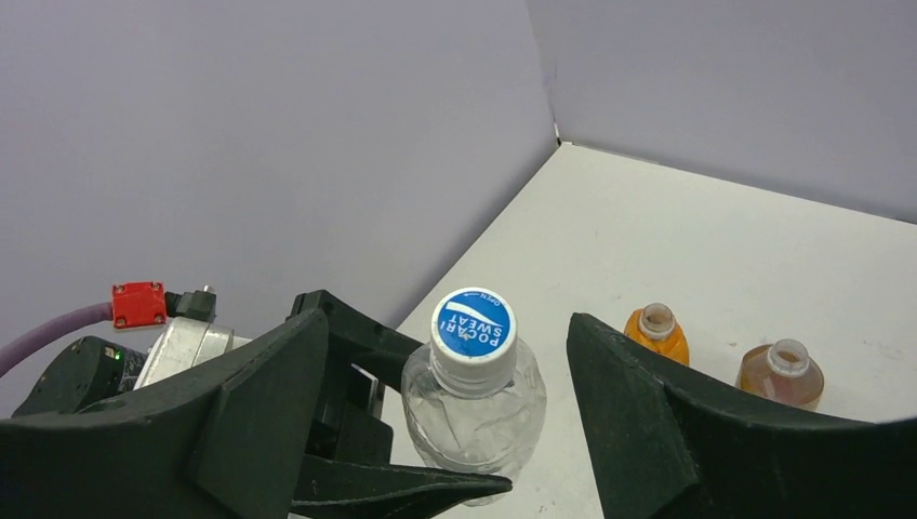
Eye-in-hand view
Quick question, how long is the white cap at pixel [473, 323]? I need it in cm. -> Best guess, 4.0cm.
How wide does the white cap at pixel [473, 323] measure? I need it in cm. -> 2.7cm or so.
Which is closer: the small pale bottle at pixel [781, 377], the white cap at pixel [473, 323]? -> The white cap, I think.
